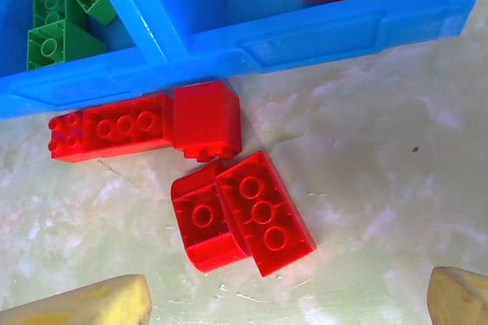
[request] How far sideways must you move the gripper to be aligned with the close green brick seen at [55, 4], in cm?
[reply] 17 left
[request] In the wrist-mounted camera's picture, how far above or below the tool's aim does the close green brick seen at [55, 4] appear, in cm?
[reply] 7 up
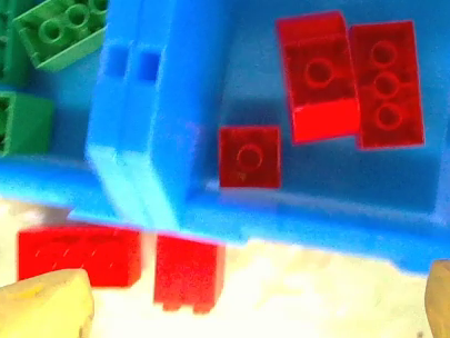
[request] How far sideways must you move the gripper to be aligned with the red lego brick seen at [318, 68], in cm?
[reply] 3 right
